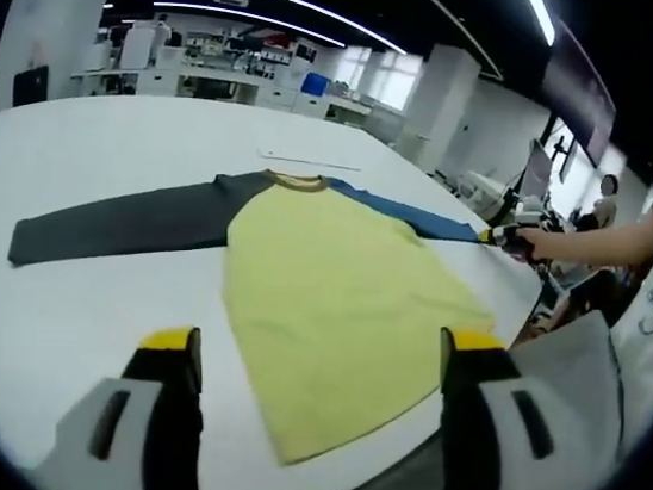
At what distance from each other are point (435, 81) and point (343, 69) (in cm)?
338.0

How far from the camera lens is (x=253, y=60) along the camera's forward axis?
4.468 metres

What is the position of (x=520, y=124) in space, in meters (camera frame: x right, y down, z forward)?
(3.767, -2.194, 3.334)

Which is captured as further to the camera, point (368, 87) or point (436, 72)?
point (368, 87)

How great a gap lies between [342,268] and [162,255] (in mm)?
222

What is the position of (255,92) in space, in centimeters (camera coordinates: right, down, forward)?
(-68.3, -147.0, 204.6)

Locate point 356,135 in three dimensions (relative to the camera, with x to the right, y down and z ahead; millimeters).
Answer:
(149, -521, 1116)

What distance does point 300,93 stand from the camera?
221.1cm

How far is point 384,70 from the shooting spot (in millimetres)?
5219

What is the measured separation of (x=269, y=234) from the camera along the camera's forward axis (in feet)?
1.073

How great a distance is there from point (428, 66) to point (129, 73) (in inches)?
189.52

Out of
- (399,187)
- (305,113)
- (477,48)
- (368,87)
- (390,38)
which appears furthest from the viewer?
(368,87)

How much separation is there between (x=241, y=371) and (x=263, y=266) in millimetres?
129

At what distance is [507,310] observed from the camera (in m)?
0.387

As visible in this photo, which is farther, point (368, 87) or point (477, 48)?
point (368, 87)

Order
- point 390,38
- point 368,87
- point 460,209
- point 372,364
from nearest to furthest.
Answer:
point 372,364 < point 460,209 < point 390,38 < point 368,87

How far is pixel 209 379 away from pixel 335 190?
1.393 feet

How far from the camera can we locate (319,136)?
851mm

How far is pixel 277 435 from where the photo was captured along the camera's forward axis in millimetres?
148

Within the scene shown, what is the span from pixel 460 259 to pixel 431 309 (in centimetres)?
21.3

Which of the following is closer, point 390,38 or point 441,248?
point 441,248

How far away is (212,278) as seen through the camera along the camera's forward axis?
242 mm

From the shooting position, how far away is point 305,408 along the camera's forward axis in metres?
0.175
